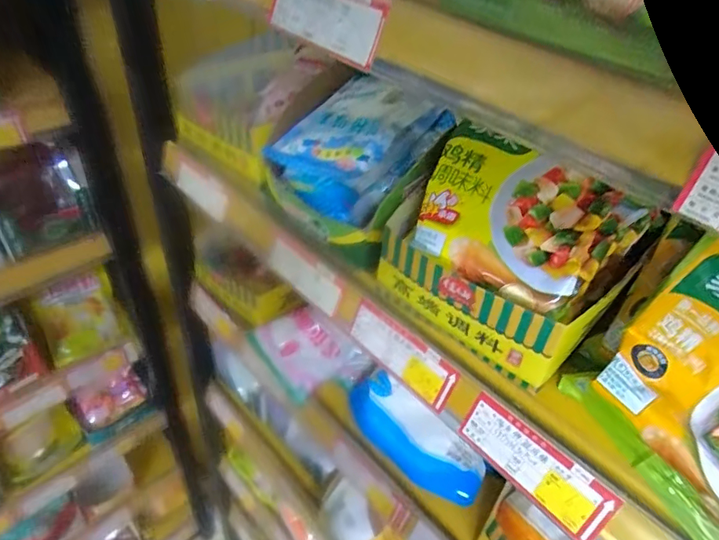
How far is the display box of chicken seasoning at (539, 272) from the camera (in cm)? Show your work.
Endpoints: (411, 194), (596, 322)
Actual size ≈ 15.3 cm
Apparent size = sqrt((596 - 411)^2 + (322 - 194)^2) = 225 px
Focal length ≈ 490 px
Distance = focal length * actual size / apparent size = 490 * 15.3 / 225 = 33.3 cm
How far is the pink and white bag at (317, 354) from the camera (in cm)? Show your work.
Endpoints: (295, 310), (350, 383)
Actual size ≈ 10.2 cm
Apparent size = sqrt((350 - 295)^2 + (383 - 310)^2) = 91 px
Distance = focal length * actual size / apparent size = 490 * 10.2 / 91 = 54.9 cm
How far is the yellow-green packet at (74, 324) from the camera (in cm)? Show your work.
Endpoints: (45, 342), (122, 309)
Actual size ≈ 14.1 cm
Apparent size = sqrt((122 - 45)^2 + (342 - 309)^2) = 84 px
Distance = focal length * actual size / apparent size = 490 * 14.1 / 84 = 82.2 cm
